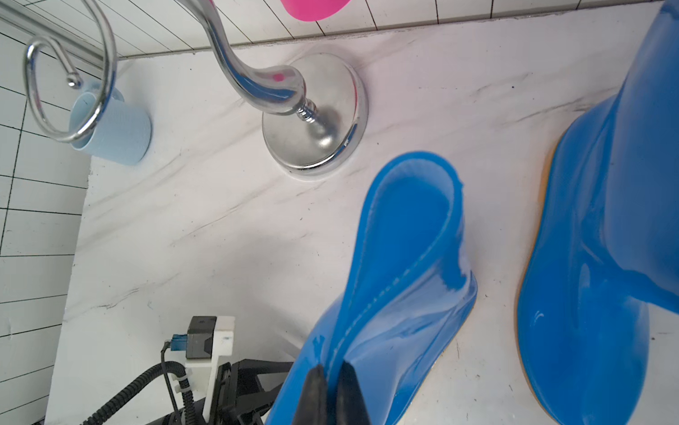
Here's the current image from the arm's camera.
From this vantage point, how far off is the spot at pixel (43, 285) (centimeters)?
Around 58.9 cm
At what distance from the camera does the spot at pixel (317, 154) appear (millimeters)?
Around 378 mm
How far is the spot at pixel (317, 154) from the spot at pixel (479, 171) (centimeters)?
Around 18.5 cm
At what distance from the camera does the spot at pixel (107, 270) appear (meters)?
Around 0.541 m
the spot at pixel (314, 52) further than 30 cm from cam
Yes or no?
Yes
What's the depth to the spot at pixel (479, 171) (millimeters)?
Around 325 mm
